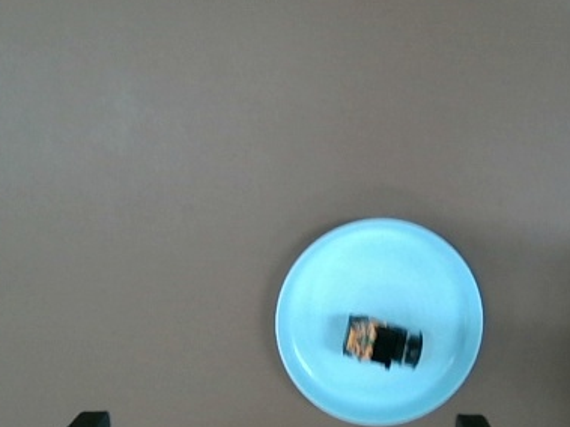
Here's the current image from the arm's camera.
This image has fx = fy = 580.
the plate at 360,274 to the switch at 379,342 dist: 6.4 centimeters
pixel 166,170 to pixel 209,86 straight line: 8.5 centimeters
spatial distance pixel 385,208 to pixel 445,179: 6.1 centimeters
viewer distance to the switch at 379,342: 50.2 centimeters
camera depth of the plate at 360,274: 52.9 centimeters
